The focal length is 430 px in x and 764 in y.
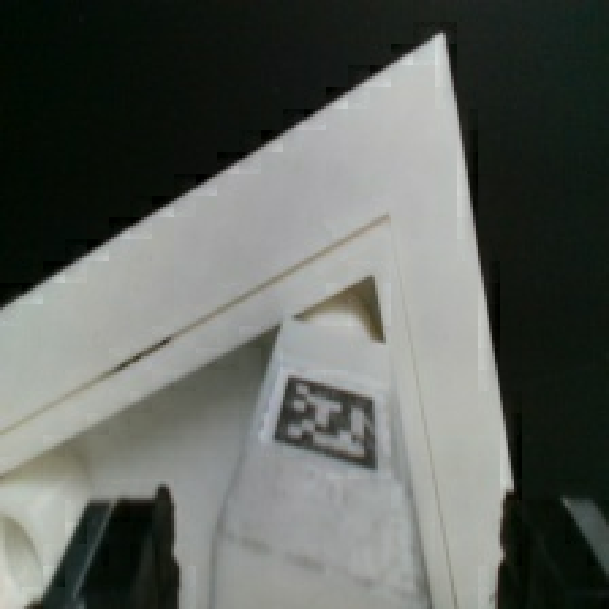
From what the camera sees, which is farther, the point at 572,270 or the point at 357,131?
the point at 572,270

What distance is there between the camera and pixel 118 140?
149mm

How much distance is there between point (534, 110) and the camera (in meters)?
0.13

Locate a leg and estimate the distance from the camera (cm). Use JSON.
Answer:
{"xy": [322, 449], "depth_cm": 8.2}

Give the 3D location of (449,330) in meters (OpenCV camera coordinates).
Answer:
(0.038, 0.005, 0.115)

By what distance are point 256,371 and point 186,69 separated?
0.204 ft

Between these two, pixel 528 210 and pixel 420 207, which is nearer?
pixel 420 207

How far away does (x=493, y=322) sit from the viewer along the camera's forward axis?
0.14 m

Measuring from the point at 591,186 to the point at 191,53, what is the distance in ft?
0.43

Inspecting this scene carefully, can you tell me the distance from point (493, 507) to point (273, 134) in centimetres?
9.3

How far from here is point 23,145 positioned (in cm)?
15.3

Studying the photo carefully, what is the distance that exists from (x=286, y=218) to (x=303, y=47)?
4.0 cm

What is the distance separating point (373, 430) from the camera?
0.288ft

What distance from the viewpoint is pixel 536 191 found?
0.14 m

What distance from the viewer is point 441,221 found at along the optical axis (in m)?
0.11

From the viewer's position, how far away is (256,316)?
0.12 meters

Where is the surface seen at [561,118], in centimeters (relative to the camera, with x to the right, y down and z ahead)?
(7.8, -3.2, 13.3)
